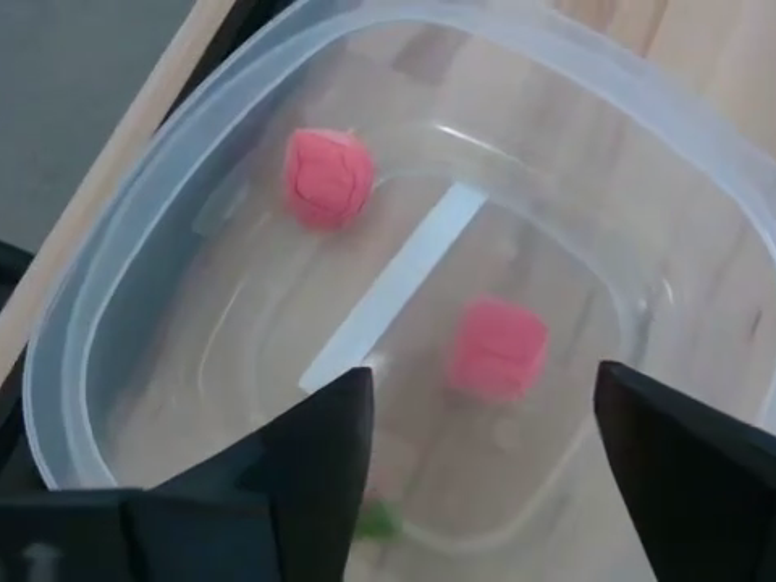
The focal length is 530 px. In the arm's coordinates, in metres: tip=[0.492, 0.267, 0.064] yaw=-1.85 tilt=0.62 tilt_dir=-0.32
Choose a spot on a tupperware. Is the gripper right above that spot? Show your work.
Tupperware: at (574, 201)
Going straight down, the gripper lands at: (462, 404)
Gap right in the picture ≈ 0.038 m
Gap up in the picture ≈ 0.067 m
Picture right, in the arm's axes = (cos(yaw), sin(yaw)) = (cos(-1.85), sin(-1.85)) = (-0.276, -0.961)
Picture up, in the arm's axes = (-sin(yaw), cos(yaw)) = (0.961, -0.276)
Move = gap right × picture right + gap up × picture up = 0.038 × (-0.276, -0.961) + 0.067 × (0.961, -0.276) = (0.054, -0.055) m
Target = tip + move = (0.492, 0.267) + (0.054, -0.055) = (0.546, 0.212) m
Distance to move = √(0.054² + (-0.055)²) = 0.077 m
Lined up (within 0.02 m)? 0.077 ≥ 0.02, so no
